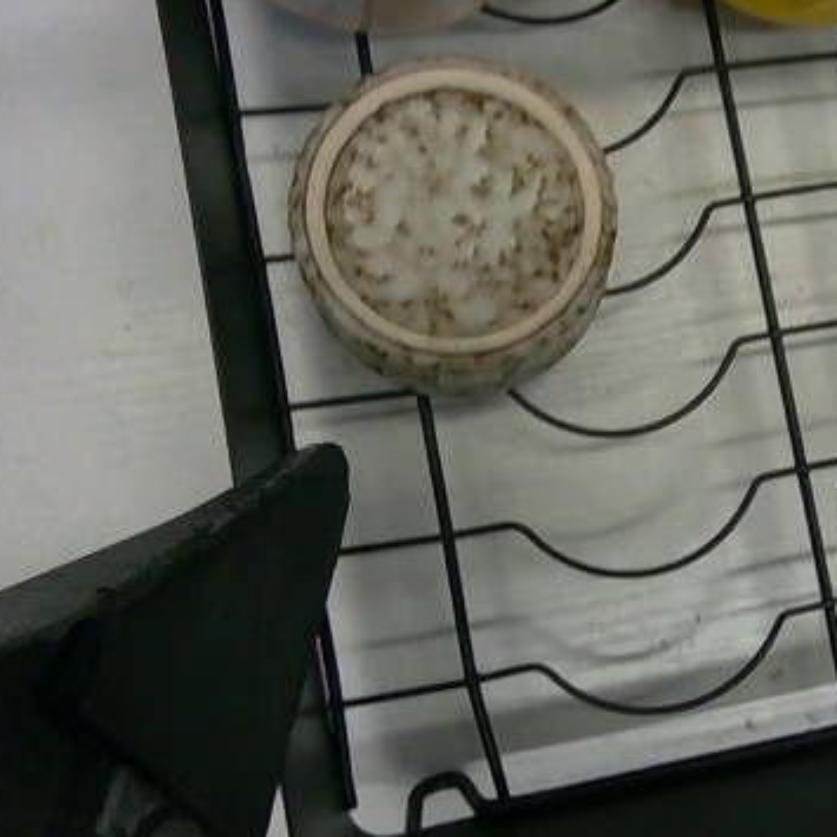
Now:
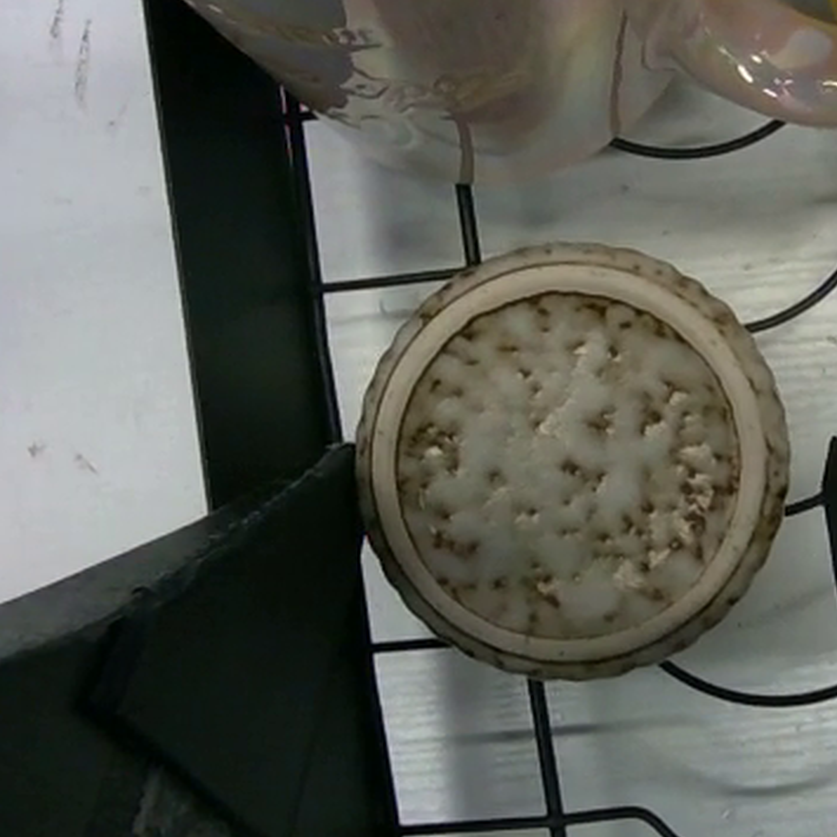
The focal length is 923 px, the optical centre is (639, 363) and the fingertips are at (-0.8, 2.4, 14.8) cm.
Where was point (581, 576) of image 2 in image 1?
[469, 296]
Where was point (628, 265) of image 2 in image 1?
[499, 70]
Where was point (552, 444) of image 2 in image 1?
[445, 204]
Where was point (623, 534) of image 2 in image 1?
[499, 266]
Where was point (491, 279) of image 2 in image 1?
[396, 76]
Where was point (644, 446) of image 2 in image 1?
[514, 205]
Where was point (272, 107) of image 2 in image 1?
out of view
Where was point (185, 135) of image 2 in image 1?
out of view
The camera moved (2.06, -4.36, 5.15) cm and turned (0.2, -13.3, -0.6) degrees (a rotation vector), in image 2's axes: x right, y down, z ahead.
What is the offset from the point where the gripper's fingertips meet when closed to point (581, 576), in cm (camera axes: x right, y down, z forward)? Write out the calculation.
Same point in image 1: (469, 296)
Lens distortion: small
Without the rotation = (469, 296) rotated by (-0.2, 13.3, 0.6) degrees = (686, 300)
Parallax in y = 300 - 576 = -276 px
Pixels from centre = 300 - 363 = -63 px
Depth = (focal length * move down - pixels from centre * move ahead) / parallax = (923 * (-4.36) - (-63) * 5.15) / (-276) = (-4024.28 - (-324.45)) / (-276) = -3699.83 / (-276) = 13.4 cm
Right of the camera = (x - centre x) * depth / focal length = (581 - 639) * 13.4 / 923 = -0.8 cm
Down from the camera = (y - centre y) * depth / focal length = (576 - 363) * 13.4 / 923 = 3.1 cm
Offset = (right, down, depth) - fingertips = (-0.8, 3.1, 13.4) - (-0.8, 2.4, 14.8) = (0.0, 0.7, -1.4) cm
Between the fingers? yes
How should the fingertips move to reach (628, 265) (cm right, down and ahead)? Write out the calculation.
Same point in image 1: (499, 70)
Lens distortion: small
Without the rotation = (499, 70) rotated by (-0.2, 13.3, 0.6) degrees = (718, 75)
Parallax in y = 75 - 265 = -190 px
Pixels from centre = 75 - 363 = -288 px
Depth = (focal length * move down - pixels from centre * move ahead) / parallax = (923 * (-4.36) - (-288) * 5.15) / (-190) = (-4024.28 - (-1483.2)) / (-190) = -2541.08 / (-190) = 13.4 cm
Right of the camera = (x - centre x) * depth / focal length = (628 - 639) * 13.4 / 923 = -0.2 cm
Down from the camera = (y - centre y) * depth / focal length = (265 - 363) * 13.4 / 923 = -1.4 cm
Offset = (right, down, depth) - fingertips = (-0.2, -1.4, 13.4) - (-0.8, 2.4, 14.8) = (0.6, -3.8, -1.4) cm
Between the fingers? no
